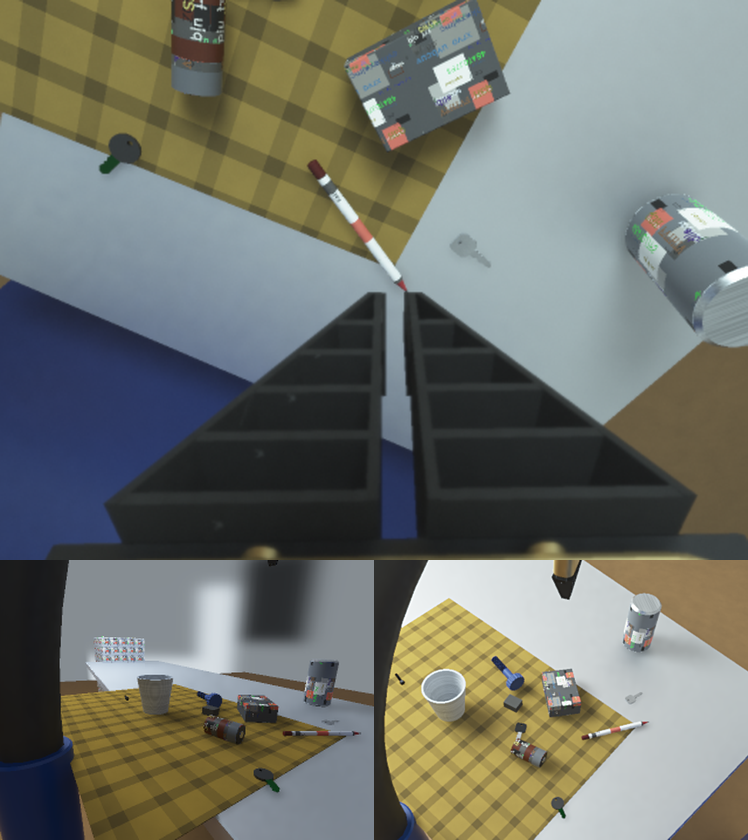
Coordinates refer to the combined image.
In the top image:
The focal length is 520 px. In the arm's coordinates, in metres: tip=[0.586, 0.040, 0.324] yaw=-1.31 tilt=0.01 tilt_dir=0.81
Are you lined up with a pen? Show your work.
Pen: pixel (355, 223)
Where the gripper would land: (390, 88)
Gap right in the image ≈ -0.029 m
Gap up in the image ≈ -0.111 m
Image right, in the arm's axes = (cos(yaw), sin(yaw)) = (cos(-1.31), sin(-1.31)) = (0.258, -0.966)
Image up, in the arm's axes = (-sin(yaw), cos(yaw)) = (0.966, 0.258)
Move = gap right * image right + gap up * image up = -0.029 * (0.258, -0.966) + (-0.111) * (0.966, 0.258) = (-0.115, -0.001) m
Goal = tip + move = (0.586, 0.040) + (-0.115, -0.001) = (0.471, 0.039) m
Length of the move = sqrt((-0.115)^2 + (-0.001)^2) = 0.115 m
Lined up (within 0.02 m)? 0.115 >= 0.02, so no
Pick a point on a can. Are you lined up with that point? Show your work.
Can: pixel (712, 272)
Where the gripper would land: (390, 88)
Gap right in the image ≈ 0.206 m
Gap up in the image ≈ -0.101 m
Image right, in the arm's axes = (cos(yaw), sin(yaw)) = (cos(-1.31), sin(-1.31)) = (0.258, -0.966)
Image up, in the arm's axes = (-sin(yaw), cos(yaw)) = (0.966, 0.258)
Move = gap right * image right + gap up * image up = 0.206 * (0.258, -0.966) + (-0.101) * (0.966, 0.258) = (-0.044, -0.225) m
Goal = tip + move = (0.586, 0.040) + (-0.044, -0.225) = (0.542, -0.185) m
Length of the move = sqrt((-0.044)^2 + (-0.225)^2) = 0.229 m
Lined up (within 0.02 m)? 0.229 >= 0.02, so no
